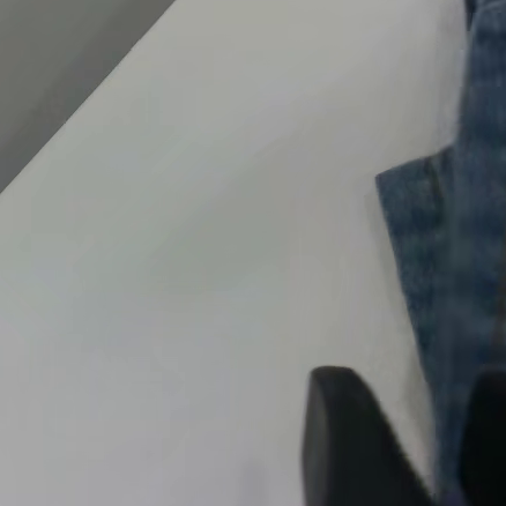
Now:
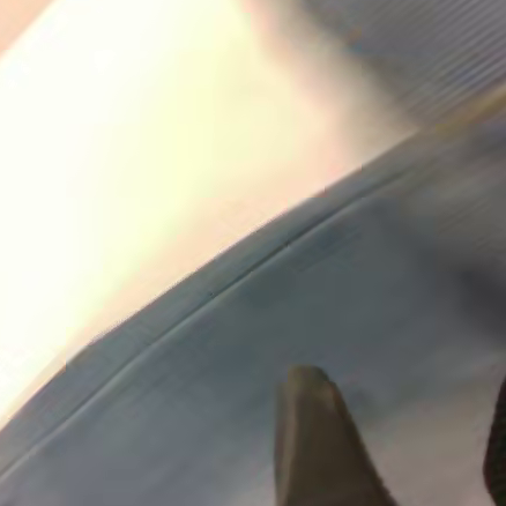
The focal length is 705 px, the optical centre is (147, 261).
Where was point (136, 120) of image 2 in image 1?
out of view
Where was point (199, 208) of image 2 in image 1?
out of view
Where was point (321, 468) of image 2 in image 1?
on the gripper
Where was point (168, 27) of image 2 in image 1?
out of view
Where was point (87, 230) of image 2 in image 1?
out of view
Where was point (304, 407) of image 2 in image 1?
on the gripper
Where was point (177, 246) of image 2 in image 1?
out of view
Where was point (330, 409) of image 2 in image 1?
on the gripper
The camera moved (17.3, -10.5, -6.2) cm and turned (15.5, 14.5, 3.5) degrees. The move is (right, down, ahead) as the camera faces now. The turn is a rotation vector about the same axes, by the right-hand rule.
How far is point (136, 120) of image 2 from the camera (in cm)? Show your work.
Match in image 1: out of view, so can't triangulate
Estimated depth ~ 29.1 cm
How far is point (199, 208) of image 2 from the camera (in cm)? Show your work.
Match in image 1: out of view, so can't triangulate
Estimated depth ~ 26.9 cm
